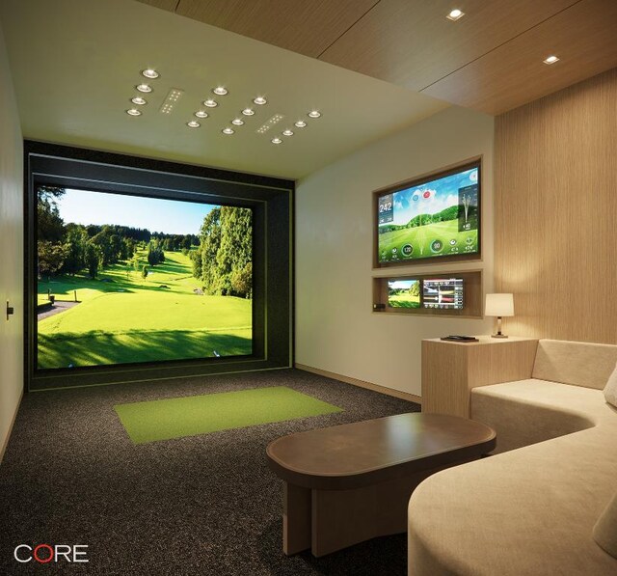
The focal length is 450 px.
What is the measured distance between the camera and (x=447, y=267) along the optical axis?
461 cm

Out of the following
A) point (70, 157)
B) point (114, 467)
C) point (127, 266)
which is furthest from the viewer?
point (127, 266)

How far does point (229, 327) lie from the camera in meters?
7.33

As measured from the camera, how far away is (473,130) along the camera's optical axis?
4.31 meters

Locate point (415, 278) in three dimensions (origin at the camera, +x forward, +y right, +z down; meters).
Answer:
(5.07, 1.20, -0.11)

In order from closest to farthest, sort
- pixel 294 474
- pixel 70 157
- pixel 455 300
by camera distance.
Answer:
1. pixel 294 474
2. pixel 455 300
3. pixel 70 157

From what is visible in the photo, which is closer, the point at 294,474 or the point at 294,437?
the point at 294,474

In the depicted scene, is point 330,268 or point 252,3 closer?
point 252,3

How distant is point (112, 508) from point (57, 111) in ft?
13.0

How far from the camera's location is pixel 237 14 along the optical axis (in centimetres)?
261

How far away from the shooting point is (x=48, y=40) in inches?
131

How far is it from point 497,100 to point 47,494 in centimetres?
426

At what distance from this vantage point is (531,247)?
3775 millimetres

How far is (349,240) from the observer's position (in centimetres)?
596

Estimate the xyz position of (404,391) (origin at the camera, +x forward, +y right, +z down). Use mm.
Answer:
(5000, 1056, 1136)

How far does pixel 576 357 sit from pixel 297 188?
16.0 feet

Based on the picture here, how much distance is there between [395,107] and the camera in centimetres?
455

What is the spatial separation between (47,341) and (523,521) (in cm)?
628

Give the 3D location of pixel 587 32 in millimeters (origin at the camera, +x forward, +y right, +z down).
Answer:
(2787, 1713, -1568)

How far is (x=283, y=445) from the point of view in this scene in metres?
2.11

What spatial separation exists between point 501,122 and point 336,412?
3071mm

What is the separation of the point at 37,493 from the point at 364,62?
341 centimetres
